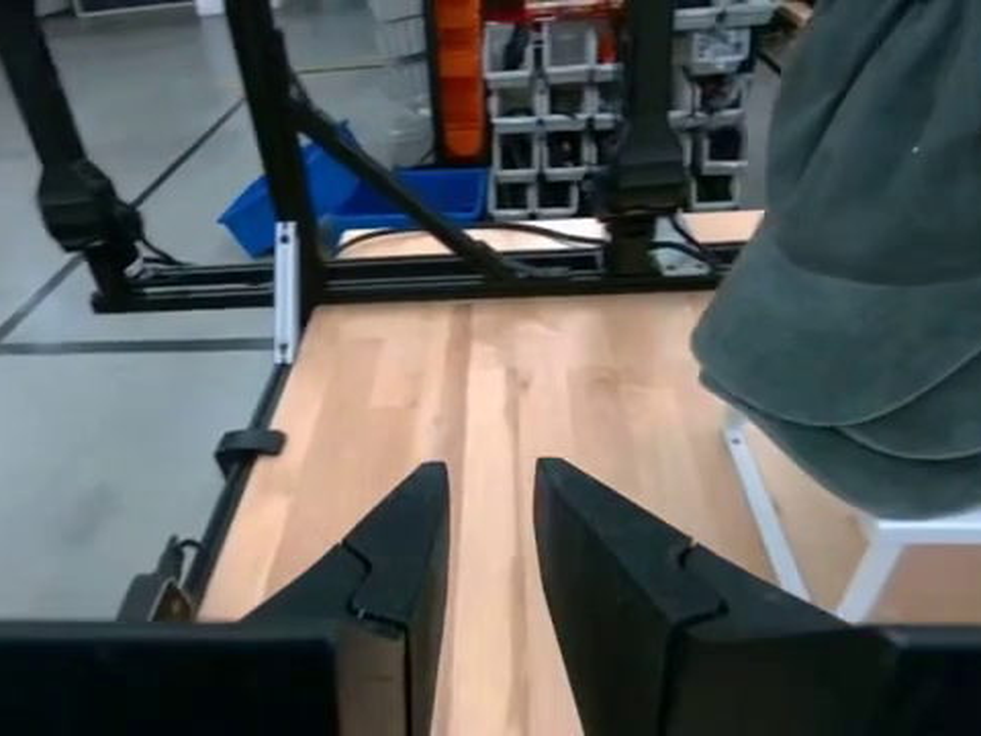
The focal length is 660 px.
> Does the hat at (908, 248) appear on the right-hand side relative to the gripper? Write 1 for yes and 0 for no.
1
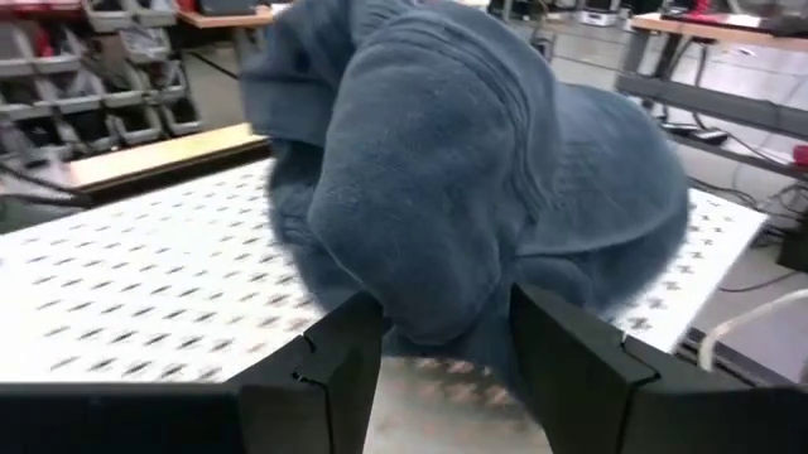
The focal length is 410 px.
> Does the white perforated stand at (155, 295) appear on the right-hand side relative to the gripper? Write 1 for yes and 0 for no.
0
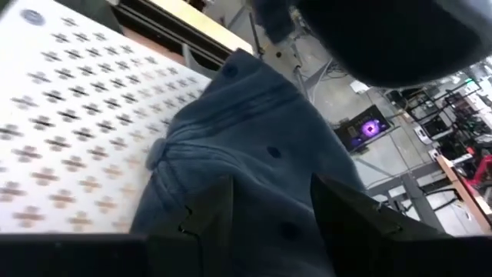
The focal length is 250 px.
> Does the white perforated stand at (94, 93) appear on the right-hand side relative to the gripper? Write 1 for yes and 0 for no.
0
